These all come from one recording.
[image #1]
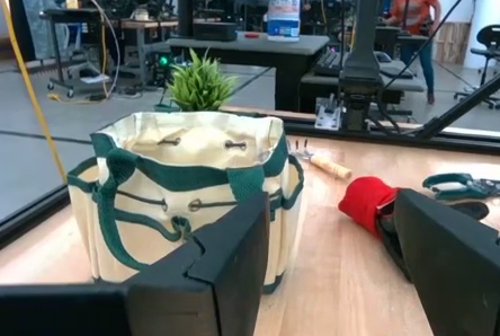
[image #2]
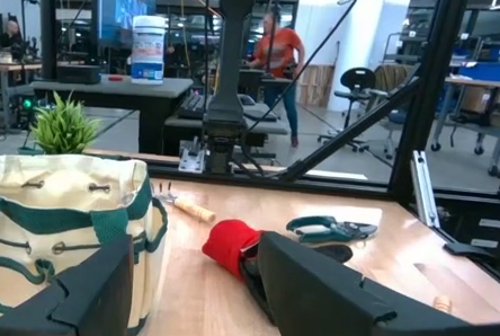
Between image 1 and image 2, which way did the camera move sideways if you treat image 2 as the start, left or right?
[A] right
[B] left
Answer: B
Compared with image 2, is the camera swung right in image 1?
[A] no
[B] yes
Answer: A
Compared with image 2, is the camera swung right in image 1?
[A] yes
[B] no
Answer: B
